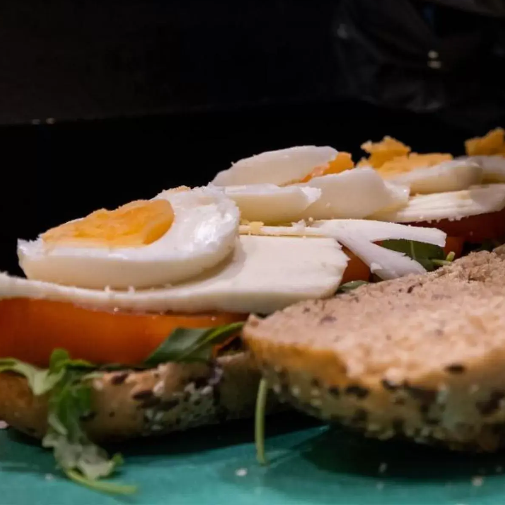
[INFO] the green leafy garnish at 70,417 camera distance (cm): 37
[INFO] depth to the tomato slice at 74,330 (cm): 38
